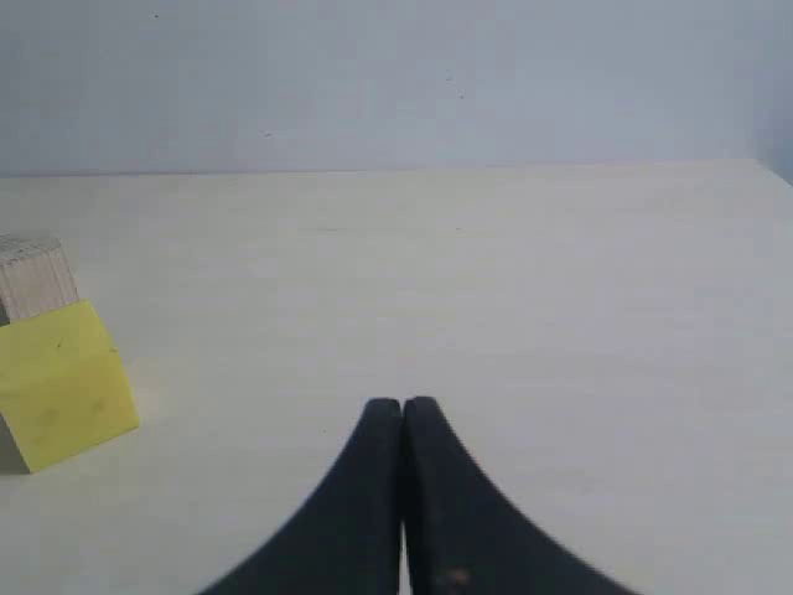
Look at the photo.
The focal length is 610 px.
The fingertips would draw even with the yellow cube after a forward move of 18.8 cm.
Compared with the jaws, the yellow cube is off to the left.
